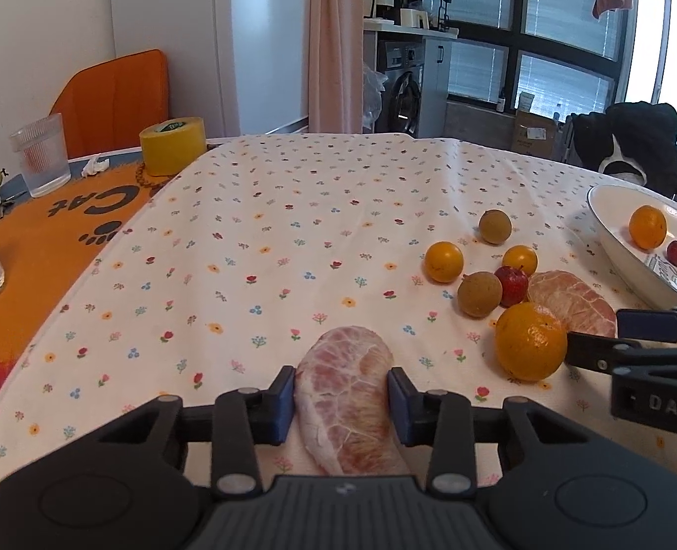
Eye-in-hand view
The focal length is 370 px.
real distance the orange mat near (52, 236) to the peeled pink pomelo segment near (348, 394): 0.339 m.
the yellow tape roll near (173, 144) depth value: 0.361 m.
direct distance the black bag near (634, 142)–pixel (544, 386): 1.163 m.
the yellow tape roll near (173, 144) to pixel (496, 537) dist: 0.424 m.
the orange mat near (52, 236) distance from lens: 0.284 m.
